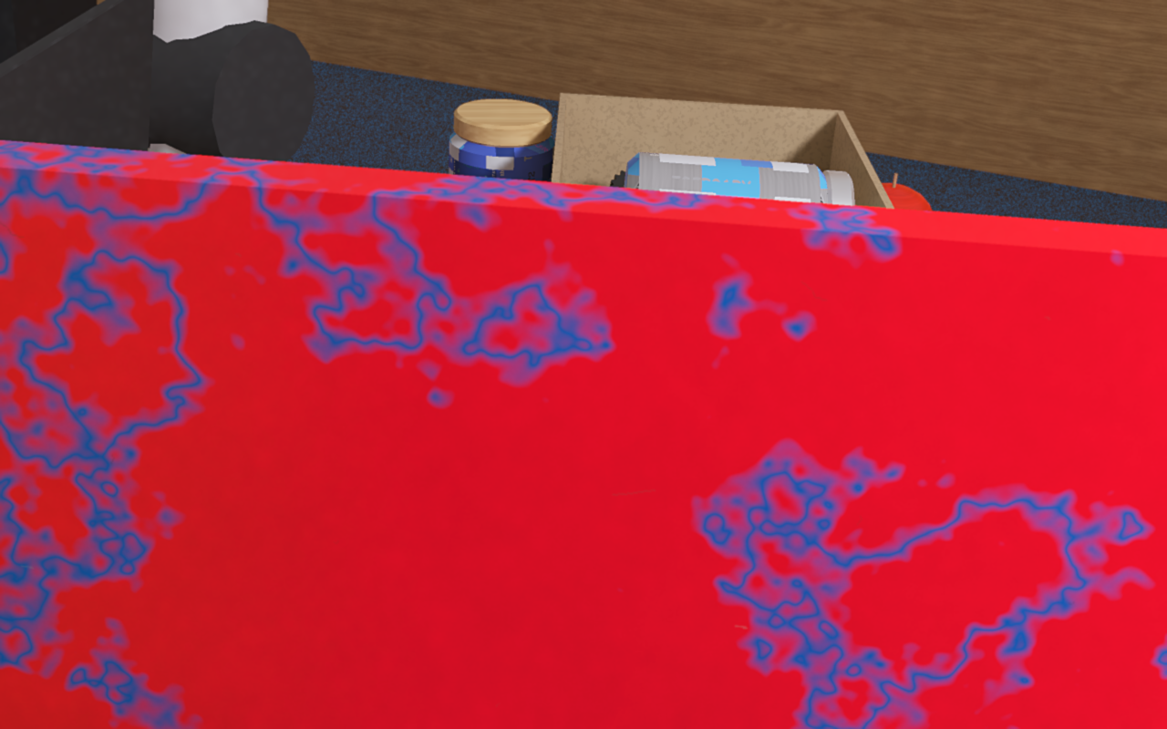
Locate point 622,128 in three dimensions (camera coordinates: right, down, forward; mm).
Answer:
(27, -167, 1018)

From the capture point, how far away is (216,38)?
0.928 meters

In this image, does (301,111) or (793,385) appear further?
(301,111)

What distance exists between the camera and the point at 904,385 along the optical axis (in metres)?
0.362

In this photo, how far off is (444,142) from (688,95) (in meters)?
0.686

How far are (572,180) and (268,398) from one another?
0.680 meters

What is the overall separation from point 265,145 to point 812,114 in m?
0.379

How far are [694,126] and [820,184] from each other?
233 mm

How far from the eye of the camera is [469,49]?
3.945m

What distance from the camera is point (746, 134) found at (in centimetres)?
101.8

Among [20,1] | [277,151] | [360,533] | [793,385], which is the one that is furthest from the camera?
[20,1]

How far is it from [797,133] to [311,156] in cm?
250.3

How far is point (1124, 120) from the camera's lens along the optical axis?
3412mm

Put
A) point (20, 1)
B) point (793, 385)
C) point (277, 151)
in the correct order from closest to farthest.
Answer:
1. point (793, 385)
2. point (277, 151)
3. point (20, 1)

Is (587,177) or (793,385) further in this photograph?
(587,177)

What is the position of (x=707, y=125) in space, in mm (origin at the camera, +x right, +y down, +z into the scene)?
(87, -169, 1016)

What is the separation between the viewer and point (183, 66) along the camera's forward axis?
0.926 metres

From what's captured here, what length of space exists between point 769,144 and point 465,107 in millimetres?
218

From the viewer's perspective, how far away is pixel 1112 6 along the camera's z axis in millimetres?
3322

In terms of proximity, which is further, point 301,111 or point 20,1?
point 20,1

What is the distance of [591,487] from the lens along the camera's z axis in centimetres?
38.0

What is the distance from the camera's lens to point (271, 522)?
39.1 cm

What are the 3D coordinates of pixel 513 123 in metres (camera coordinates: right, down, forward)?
(-0.046, -0.160, 0.951)
